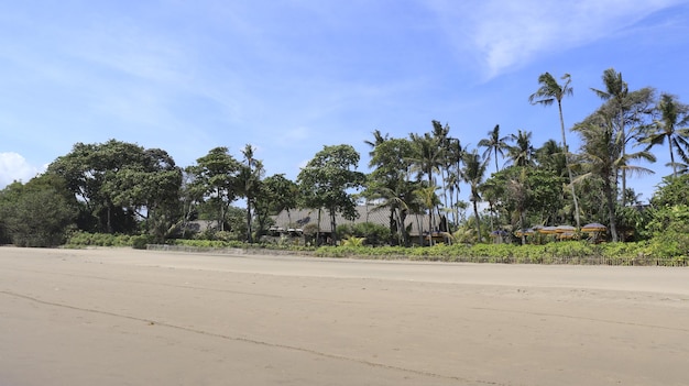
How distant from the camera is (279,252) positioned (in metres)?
36.3

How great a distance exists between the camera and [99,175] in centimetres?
5447

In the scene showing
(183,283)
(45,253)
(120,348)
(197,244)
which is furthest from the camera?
(197,244)

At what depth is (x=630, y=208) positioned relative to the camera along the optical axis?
113 feet

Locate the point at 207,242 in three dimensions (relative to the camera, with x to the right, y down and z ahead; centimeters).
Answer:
(-1199, 434, 4184)

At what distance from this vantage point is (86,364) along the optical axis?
6031mm

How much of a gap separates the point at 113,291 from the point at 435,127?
3568 cm

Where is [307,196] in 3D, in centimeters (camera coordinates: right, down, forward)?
(-320, 29, 4147)

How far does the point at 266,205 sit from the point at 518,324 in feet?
133

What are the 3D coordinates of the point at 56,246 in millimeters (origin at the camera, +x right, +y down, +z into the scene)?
(-28166, 5278, 46781)

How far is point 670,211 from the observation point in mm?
23328

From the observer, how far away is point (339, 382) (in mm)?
5363

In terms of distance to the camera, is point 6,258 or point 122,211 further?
point 122,211

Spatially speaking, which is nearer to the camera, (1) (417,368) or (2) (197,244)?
(1) (417,368)

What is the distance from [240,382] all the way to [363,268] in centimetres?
1790

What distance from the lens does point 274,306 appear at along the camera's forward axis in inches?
418

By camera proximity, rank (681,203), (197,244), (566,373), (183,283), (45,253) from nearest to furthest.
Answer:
(566,373), (183,283), (681,203), (45,253), (197,244)

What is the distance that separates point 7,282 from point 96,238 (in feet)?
120

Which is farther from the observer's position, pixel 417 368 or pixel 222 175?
pixel 222 175

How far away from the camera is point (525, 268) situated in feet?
69.8

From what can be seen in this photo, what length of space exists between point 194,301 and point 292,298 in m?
2.31

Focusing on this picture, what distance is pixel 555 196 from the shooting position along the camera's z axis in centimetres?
4228

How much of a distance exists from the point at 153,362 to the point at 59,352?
158 cm
